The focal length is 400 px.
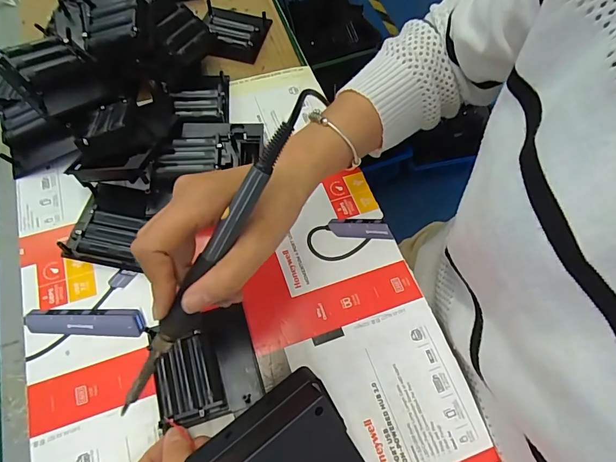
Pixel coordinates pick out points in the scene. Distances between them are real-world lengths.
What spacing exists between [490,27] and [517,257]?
0.173m

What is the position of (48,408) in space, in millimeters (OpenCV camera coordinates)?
(-191, 131, 291)

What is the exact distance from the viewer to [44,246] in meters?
0.346

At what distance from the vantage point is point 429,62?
0.337 meters

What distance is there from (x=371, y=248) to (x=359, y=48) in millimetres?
926

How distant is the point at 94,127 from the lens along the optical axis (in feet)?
1.145

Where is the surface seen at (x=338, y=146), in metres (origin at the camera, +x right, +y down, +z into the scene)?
(0.024, -0.066, 0.309)

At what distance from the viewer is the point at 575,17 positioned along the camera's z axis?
0.212 m

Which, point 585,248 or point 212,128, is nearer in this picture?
point 585,248

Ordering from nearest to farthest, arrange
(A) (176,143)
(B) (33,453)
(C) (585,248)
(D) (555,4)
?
(C) (585,248)
(D) (555,4)
(B) (33,453)
(A) (176,143)

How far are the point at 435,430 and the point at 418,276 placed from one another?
168 millimetres

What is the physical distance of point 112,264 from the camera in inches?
13.41

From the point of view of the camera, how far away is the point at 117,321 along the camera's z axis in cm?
32.2

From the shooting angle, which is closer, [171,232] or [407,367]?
[171,232]

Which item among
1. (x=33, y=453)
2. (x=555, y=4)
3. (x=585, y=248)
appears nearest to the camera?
(x=585, y=248)

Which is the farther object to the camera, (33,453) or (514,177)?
(33,453)

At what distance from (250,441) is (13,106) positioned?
1.257 feet

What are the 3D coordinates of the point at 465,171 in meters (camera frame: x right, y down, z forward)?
(0.500, -0.189, 1.266)

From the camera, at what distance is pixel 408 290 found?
345mm

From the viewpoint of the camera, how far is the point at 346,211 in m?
0.380

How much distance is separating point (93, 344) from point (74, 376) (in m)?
0.025

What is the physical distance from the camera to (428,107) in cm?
35.3

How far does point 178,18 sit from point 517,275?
38.4cm
